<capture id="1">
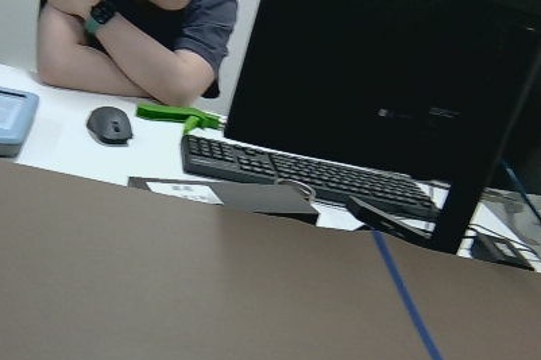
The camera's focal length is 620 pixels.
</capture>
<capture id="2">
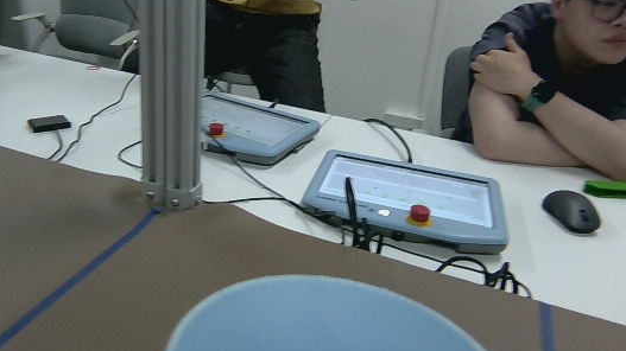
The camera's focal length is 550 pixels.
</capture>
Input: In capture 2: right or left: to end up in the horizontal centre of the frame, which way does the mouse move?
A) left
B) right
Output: A
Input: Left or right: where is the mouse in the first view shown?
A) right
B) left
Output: B
